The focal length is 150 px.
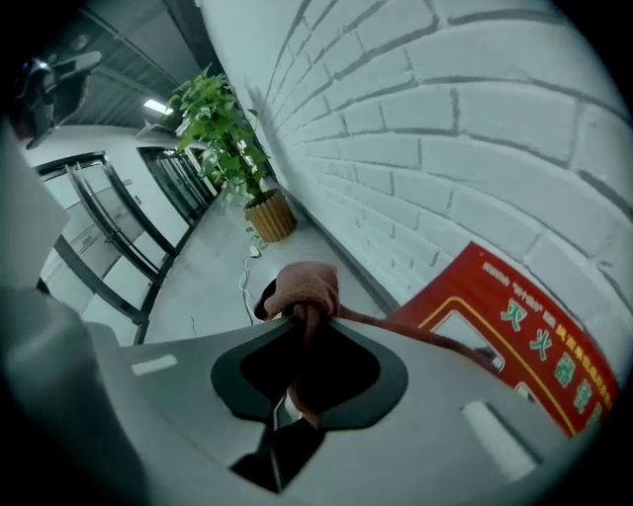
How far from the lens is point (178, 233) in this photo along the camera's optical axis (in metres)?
2.762

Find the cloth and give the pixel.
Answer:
(305, 285)

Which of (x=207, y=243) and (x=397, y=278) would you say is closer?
(x=397, y=278)

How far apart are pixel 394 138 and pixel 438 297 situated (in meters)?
0.226

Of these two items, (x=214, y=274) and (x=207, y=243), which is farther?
(x=207, y=243)

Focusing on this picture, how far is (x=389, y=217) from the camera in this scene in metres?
0.312

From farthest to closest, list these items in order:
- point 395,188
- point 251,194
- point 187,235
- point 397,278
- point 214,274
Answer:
1. point 187,235
2. point 214,274
3. point 251,194
4. point 397,278
5. point 395,188

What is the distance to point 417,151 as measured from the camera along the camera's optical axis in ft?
0.527

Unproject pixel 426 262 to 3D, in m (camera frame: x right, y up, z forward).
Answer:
(0.220, -0.025, 0.260)

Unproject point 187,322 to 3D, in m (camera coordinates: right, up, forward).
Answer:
(-1.153, -0.650, 1.003)

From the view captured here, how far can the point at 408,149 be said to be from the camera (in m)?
0.172

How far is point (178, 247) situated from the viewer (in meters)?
2.568

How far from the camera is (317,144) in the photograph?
1.381 ft

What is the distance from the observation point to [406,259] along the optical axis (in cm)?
32.3

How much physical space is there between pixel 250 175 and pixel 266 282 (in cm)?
80.5

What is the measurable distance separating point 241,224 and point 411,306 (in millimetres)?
2165

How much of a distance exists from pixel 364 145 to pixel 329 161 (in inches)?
7.43

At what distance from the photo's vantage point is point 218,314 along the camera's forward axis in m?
0.952
